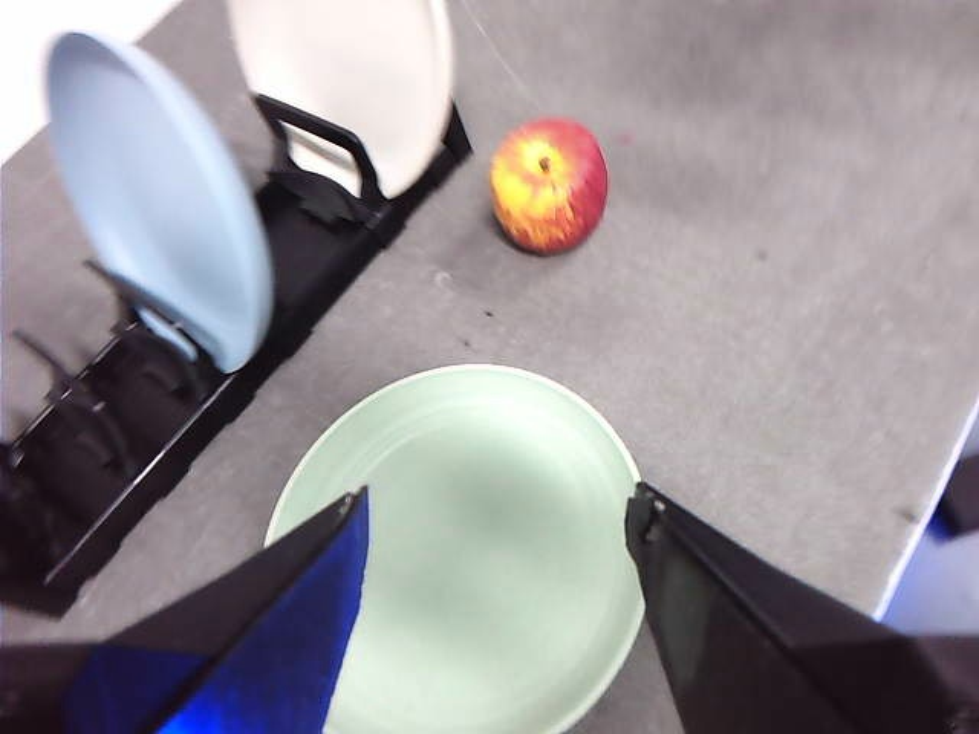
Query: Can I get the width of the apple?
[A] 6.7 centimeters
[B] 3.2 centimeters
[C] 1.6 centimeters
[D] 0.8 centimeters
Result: [A]
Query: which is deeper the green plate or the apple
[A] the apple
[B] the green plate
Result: [A]
